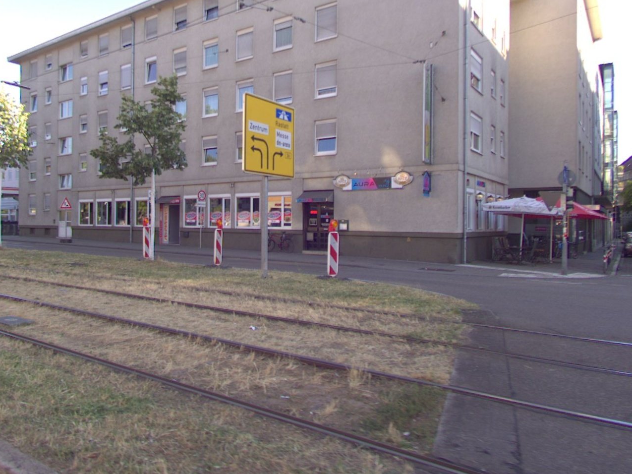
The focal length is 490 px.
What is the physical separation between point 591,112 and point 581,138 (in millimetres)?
9788

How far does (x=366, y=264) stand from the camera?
2069cm

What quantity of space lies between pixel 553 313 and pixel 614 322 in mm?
877

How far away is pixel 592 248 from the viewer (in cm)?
4010

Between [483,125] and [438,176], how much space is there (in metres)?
4.98

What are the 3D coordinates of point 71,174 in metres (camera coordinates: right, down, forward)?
(-17.94, -4.44, 34.24)

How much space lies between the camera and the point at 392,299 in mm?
9536

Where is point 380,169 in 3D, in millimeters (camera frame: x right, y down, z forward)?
(2761, -2901, 22192)

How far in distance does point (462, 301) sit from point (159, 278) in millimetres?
7027

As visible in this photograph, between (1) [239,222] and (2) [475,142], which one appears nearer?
(2) [475,142]

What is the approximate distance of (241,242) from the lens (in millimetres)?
26369

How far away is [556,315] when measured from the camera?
893 cm

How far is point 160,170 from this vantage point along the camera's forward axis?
15869 mm

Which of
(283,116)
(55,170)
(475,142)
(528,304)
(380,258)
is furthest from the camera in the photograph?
(55,170)

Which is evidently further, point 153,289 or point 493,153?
point 493,153

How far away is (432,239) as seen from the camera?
69.8 feet

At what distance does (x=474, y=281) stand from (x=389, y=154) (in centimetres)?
809

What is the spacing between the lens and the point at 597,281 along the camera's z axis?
1728 cm

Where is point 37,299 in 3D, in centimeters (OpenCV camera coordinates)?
(-534, 118, 896)

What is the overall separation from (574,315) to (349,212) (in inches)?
576

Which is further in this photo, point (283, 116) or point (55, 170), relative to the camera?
point (55, 170)

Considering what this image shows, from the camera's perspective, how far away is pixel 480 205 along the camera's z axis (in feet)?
80.3

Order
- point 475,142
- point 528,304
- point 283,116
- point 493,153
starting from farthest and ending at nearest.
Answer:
point 493,153
point 475,142
point 283,116
point 528,304
